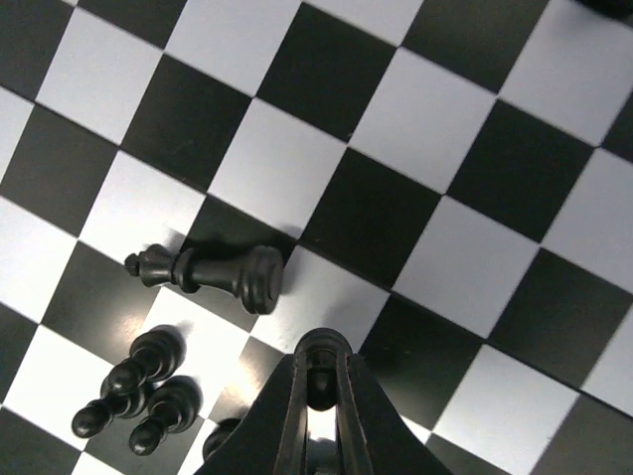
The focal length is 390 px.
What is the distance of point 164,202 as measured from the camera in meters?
0.120

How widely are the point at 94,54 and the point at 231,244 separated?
7.3 cm

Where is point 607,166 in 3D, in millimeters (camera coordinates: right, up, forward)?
(83, 20, 109)

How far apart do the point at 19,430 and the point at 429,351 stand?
0.138m

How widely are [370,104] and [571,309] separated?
0.275ft

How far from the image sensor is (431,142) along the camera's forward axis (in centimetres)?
11.2

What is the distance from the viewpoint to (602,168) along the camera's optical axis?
4.31 inches

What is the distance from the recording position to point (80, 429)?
0.101m

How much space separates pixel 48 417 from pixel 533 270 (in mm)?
161

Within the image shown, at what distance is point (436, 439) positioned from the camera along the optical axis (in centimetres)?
11.8

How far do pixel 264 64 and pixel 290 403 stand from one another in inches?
3.70

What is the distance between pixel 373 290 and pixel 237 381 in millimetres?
51

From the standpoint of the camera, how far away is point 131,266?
4.59 inches

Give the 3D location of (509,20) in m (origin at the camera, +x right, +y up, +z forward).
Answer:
(0.054, 0.061, 0.109)

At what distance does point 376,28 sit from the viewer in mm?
112

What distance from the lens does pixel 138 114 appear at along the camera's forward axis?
119mm

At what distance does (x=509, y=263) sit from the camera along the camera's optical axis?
113 millimetres

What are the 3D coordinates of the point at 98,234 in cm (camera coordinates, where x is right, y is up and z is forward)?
(-6.9, 0.1, 12.2)
